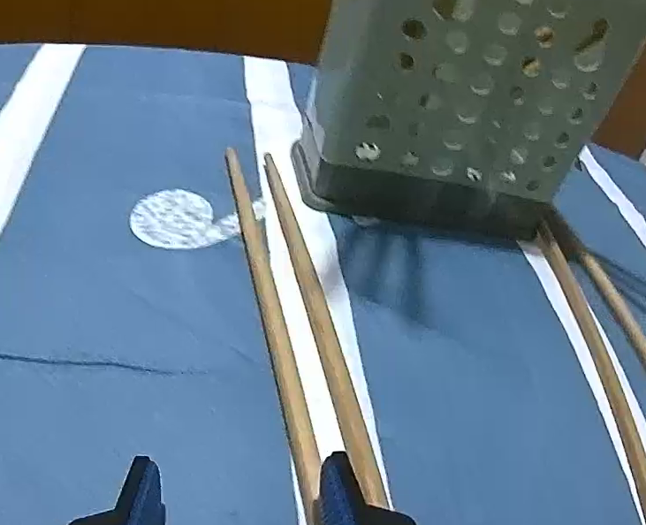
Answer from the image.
Find the difference in distance from the camera, the spot at pixel 302,179 versus the spot at pixel 336,99. (Unit: m) A rough figure will do.
Answer:
0.04 meters.
Find the difference in distance from the camera, the spot at pixel 331,22 versus the spot at pixel 208,324. (Unit: m) A rough figure will do.
Answer:
0.05 meters.
Find the difference in distance from the camera, the spot at pixel 641,164 versus the spot at pixel 208,350. (Unit: m) A rough figure will do.
Answer:
0.30 meters.
how far is it the spot at pixel 90,441 to the spot at pixel 336,99
(Unit: m) A rough figure will do.
Answer:
0.16 meters.
So how far away from us is the spot at pixel 90,441 in this picture? (Unit: m) A rough figure will do.
Answer:
0.13 meters.
